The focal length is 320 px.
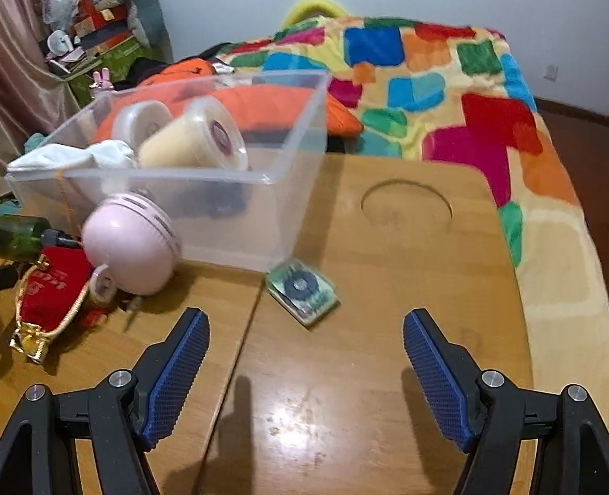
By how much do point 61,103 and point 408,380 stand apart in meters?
2.06

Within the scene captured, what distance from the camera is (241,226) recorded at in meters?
0.17

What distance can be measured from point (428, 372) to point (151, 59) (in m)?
1.40

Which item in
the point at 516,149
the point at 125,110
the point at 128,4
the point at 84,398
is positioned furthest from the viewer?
the point at 128,4

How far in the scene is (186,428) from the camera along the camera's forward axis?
0.427ft

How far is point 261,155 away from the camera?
28.1 cm

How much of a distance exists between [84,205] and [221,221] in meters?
0.12

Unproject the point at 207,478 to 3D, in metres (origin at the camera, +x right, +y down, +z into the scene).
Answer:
(-0.044, 0.107, 0.114)

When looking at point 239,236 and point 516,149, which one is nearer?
point 239,236

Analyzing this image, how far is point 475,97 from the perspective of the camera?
476 millimetres

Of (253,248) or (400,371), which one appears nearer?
(400,371)

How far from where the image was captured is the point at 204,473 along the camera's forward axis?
0.12 meters

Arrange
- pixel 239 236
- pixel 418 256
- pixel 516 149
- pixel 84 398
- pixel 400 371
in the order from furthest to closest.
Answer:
pixel 516 149 > pixel 418 256 > pixel 239 236 > pixel 400 371 > pixel 84 398

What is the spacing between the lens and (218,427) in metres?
0.13

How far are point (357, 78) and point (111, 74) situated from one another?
1328mm

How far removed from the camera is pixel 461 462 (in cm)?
11.0

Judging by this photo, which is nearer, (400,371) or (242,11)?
(400,371)

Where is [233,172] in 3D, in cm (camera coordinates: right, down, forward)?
(-3.2, -3.4, 14.1)

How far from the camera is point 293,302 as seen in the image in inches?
6.59

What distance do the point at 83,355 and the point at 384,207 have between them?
9.10 inches

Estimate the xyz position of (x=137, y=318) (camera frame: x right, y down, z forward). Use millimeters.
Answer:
(-102, 45, 175)

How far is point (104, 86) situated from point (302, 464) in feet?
4.11

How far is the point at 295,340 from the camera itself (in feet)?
0.53
